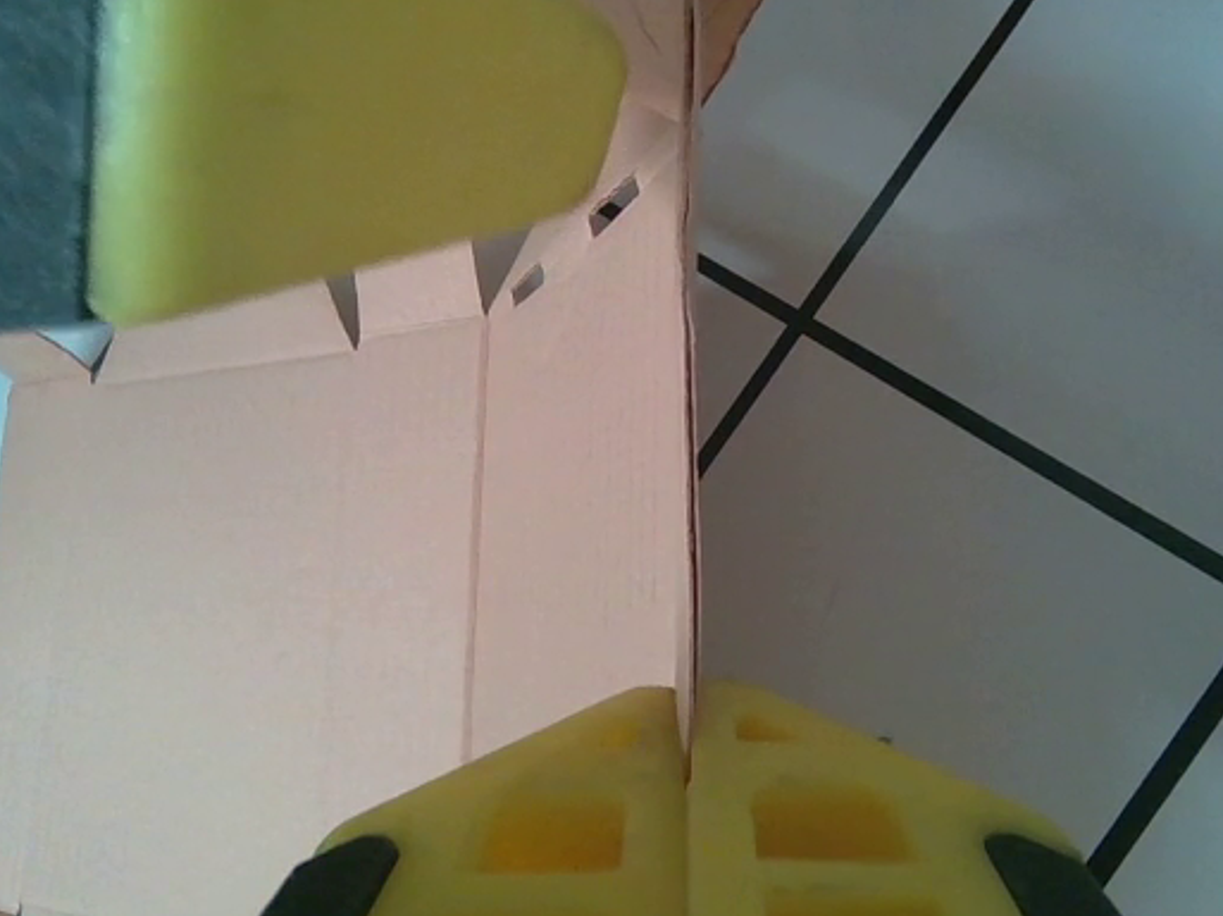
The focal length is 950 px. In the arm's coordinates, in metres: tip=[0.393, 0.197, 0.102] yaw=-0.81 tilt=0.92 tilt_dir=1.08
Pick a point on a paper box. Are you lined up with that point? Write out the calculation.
Paper box: pixel (334, 571)
Where the gripper would land if it went straight down: (876, 754)
Gap right in the picture ≈ -0.125 m
Gap up in the picture ≈ 0.044 m
Picture right, in the arm's axes = (cos(yaw), sin(yaw)) = (cos(-0.81), sin(-0.81)) = (0.689, -0.724)
Picture up, in the arm's axes = (-sin(yaw), cos(yaw)) = (0.724, 0.689)
Move = gap right · picture right + gap up · picture up = -0.125 · (0.689, -0.724) + 0.044 · (0.724, 0.689) = (-0.054, 0.121) m
New position = tip + move = (0.393, 0.197) + (-0.054, 0.121) = (0.339, 0.318) m
Length of the move = √((-0.054)² + 0.121²) = 0.133 m
Lined up (within 0.02 m)? 0.133 ≥ 0.02, so no
